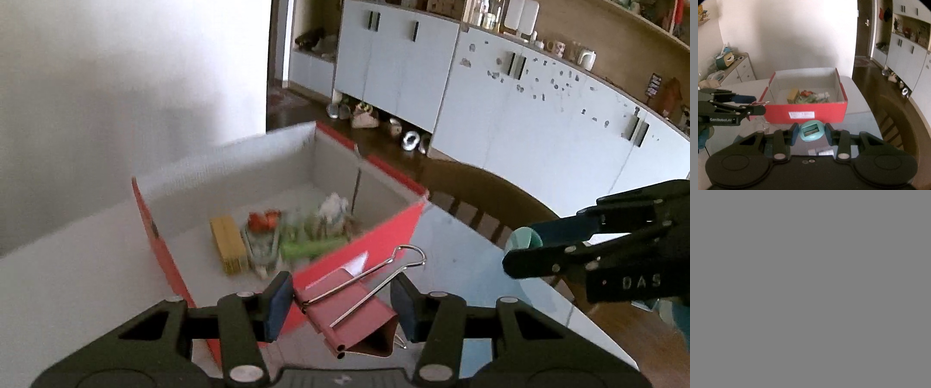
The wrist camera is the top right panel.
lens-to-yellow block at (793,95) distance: 431mm
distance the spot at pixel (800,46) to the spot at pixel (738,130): 992mm
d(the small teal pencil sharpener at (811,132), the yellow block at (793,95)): 310mm
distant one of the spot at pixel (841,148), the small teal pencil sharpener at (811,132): The small teal pencil sharpener at (811,132)
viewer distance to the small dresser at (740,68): 908mm
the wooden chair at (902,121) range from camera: 319mm
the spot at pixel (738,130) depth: 353mm
